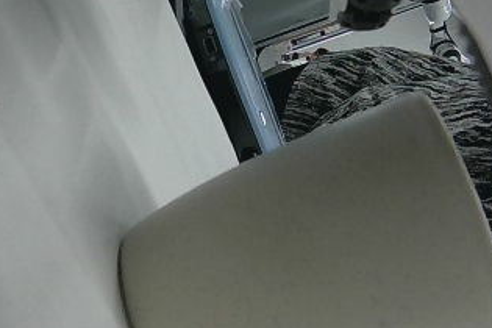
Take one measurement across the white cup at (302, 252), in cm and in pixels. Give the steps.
True span ≈ 10.6 cm
Edges: (126, 296), (480, 208)
Apparent span = √((480 - 126)² + (296 - 208)²) = 365 px
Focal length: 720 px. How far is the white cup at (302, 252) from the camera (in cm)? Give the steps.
Depth = focal length × true span / apparent span = 720 × 10.6 / 365 = 20.9 cm
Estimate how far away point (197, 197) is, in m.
0.230
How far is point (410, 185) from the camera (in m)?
0.194
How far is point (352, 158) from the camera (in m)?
0.204
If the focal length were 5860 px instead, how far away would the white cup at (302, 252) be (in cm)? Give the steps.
Depth = focal length × true span / apparent span = 5860 × 10.6 / 365 = 170.2 cm
